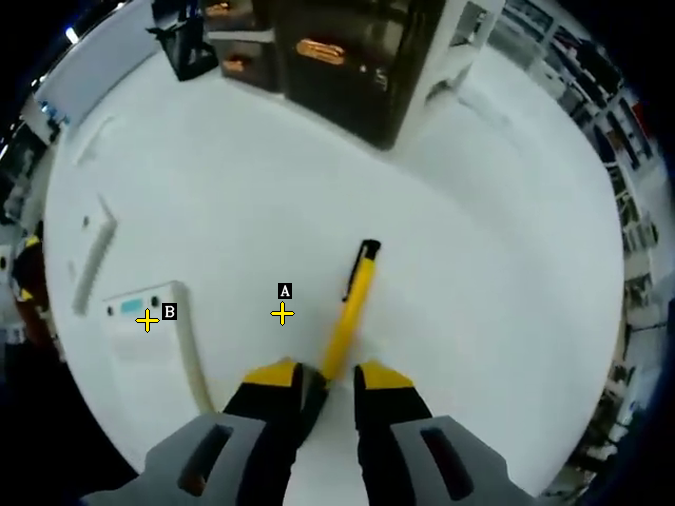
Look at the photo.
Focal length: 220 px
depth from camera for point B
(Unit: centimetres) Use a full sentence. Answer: Point B appears at a camera distance of 10.6 cm.
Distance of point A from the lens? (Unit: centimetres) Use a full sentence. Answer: Seen from the camera, point A lies at a depth of 12.6 cm.
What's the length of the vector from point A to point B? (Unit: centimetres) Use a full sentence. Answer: Taking depth into account, point A and point B are 9.4 cm apart.
